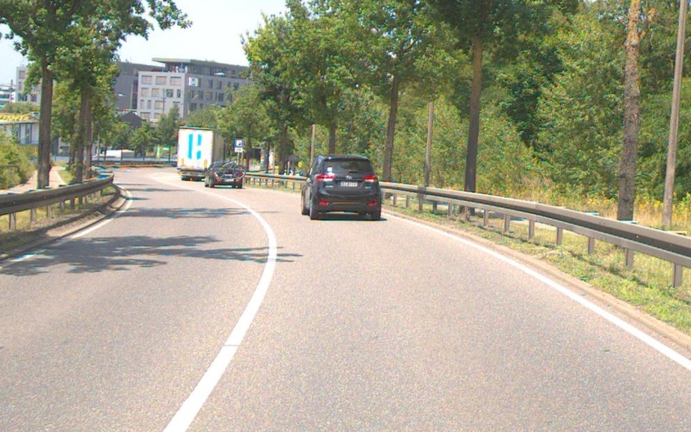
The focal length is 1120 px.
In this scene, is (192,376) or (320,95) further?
(320,95)

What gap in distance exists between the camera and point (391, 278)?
14576mm

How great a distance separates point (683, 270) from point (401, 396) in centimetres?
619

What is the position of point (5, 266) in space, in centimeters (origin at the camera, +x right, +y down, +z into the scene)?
(-464, 65, 1598)

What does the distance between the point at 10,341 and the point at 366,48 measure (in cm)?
3262

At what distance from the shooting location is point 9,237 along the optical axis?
1897cm

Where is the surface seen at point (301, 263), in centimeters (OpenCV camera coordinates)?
(-63, 67, 1659)

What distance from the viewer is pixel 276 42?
52428mm

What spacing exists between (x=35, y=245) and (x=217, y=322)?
8.84m

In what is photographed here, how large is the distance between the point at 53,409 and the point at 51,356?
1951 millimetres

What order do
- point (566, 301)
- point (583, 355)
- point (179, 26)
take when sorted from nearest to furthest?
point (583, 355)
point (566, 301)
point (179, 26)

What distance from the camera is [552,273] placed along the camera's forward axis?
15.0 meters

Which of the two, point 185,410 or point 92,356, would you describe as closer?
point 185,410

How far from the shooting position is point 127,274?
14958mm

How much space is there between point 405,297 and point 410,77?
93.5 feet

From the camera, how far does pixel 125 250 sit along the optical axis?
18.5 meters

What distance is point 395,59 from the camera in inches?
1574

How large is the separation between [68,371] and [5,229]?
13204mm

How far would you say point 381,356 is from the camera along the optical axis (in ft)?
29.4

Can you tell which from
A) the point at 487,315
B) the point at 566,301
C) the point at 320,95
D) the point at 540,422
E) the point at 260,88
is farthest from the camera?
the point at 260,88

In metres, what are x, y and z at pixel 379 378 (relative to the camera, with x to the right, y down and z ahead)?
(0.25, 1.11, 8.11)

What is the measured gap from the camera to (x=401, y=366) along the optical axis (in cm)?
847

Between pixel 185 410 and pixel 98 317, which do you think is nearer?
pixel 185 410
